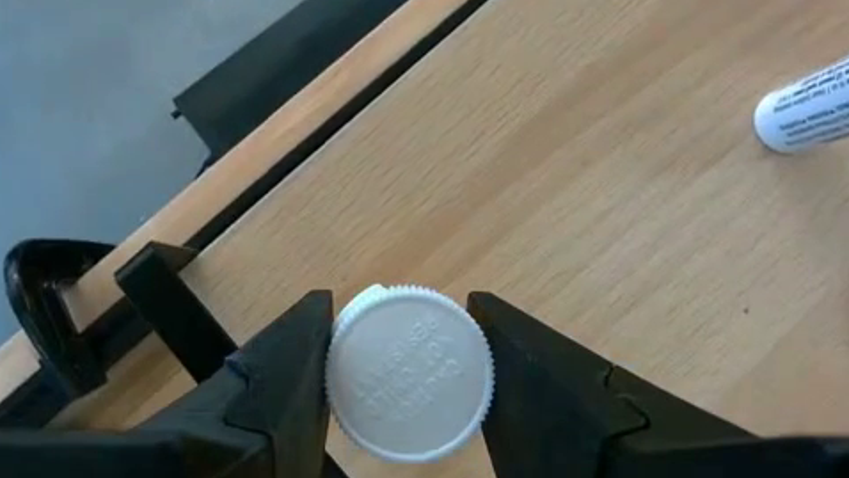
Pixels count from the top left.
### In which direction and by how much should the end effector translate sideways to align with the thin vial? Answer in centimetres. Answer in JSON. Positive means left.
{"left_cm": -9.4}

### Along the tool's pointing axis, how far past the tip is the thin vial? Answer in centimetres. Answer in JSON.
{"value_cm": 2.8}

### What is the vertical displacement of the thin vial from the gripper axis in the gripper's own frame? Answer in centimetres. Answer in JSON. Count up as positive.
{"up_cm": 3.9}

